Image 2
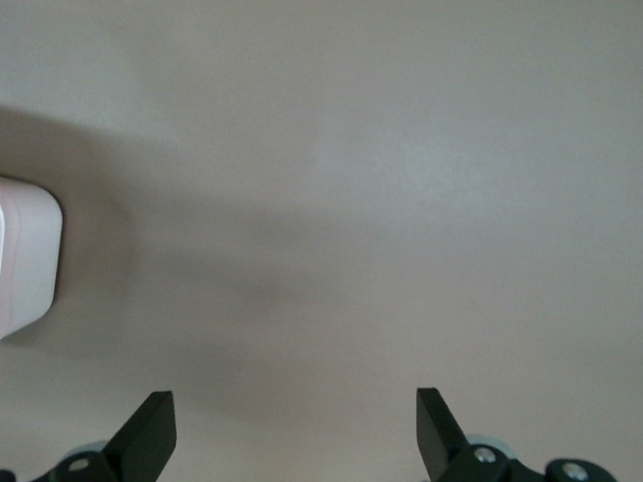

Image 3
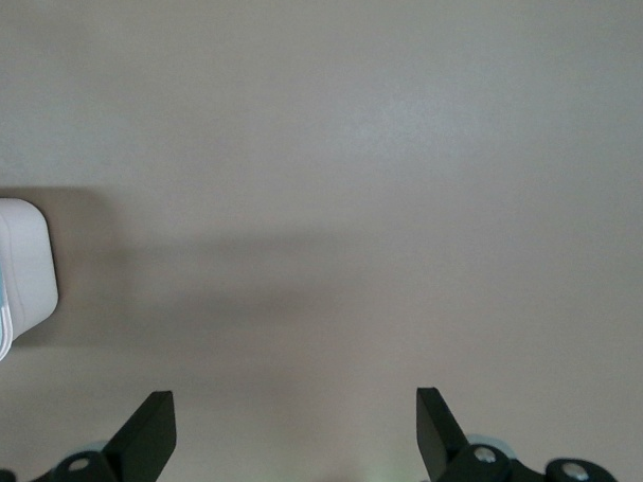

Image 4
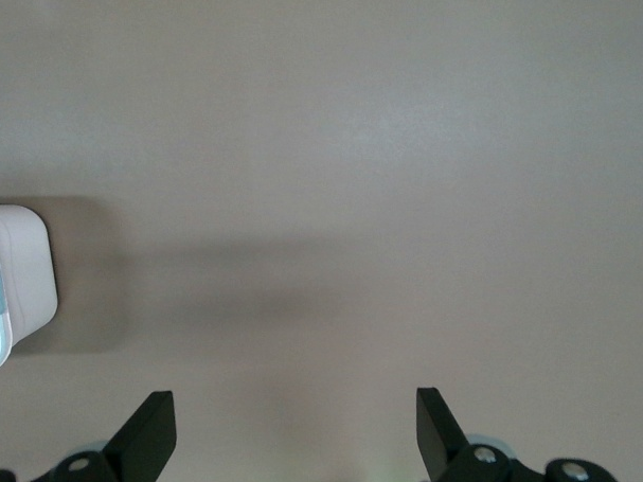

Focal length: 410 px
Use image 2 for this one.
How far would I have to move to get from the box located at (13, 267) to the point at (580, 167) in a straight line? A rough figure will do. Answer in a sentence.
In the real scene, the box located at (13, 267) and the point at (580, 167) are separated by 699 mm, point to point.
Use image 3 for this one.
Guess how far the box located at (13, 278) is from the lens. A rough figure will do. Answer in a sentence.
Looking through the camera, the box located at (13, 278) is about 542 mm away.
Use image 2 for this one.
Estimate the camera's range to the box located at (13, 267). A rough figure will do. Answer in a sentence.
The camera sees the box located at (13, 267) at a depth of 475 mm.
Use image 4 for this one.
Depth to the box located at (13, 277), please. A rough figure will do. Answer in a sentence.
The range from the camera to the box located at (13, 277) is 545 mm.
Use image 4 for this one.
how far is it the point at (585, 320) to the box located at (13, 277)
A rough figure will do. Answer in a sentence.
The distance of the point at (585, 320) from the box located at (13, 277) is about 828 mm.
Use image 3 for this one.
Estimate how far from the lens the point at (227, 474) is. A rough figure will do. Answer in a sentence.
The distance between the lens and the point at (227, 474) is 701 mm.
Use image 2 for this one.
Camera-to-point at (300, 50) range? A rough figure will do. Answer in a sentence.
The range from the camera to the point at (300, 50) is 521 mm.
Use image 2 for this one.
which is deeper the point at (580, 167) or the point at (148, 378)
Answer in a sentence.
Comparing the point at (580, 167) with the point at (148, 378), the object at greater depth is the point at (148, 378).
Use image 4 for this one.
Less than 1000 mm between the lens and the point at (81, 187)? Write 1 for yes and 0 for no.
1
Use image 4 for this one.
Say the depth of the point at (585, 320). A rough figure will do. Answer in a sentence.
The estimated depth of the point at (585, 320) from the camera is 626 mm.
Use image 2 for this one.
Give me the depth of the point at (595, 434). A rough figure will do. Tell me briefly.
The point at (595, 434) is at a depth of 554 mm.
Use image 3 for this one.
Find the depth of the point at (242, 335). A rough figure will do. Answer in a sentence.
The point at (242, 335) lies at roughly 656 mm from the camera.
